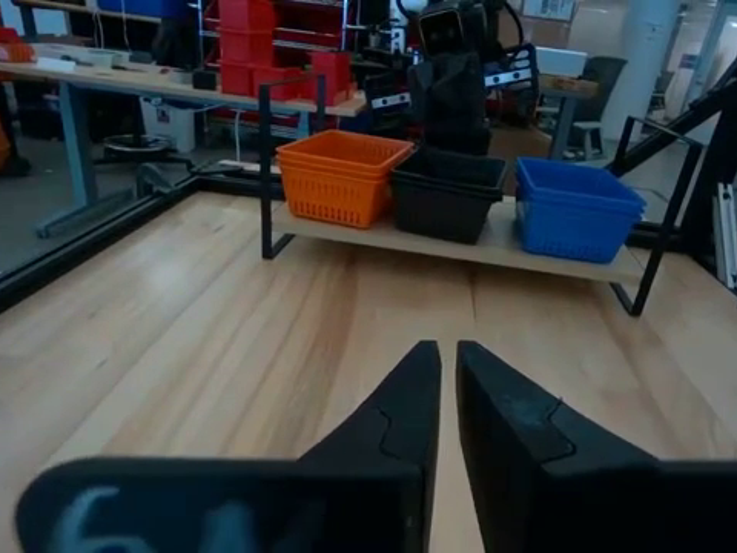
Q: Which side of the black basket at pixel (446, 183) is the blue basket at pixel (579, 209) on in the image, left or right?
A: right
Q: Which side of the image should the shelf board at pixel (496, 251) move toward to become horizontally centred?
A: left
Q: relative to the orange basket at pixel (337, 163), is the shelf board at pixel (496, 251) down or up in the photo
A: down
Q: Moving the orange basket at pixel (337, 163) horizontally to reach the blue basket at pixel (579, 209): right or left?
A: right
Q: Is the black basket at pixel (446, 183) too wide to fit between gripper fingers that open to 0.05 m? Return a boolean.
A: true
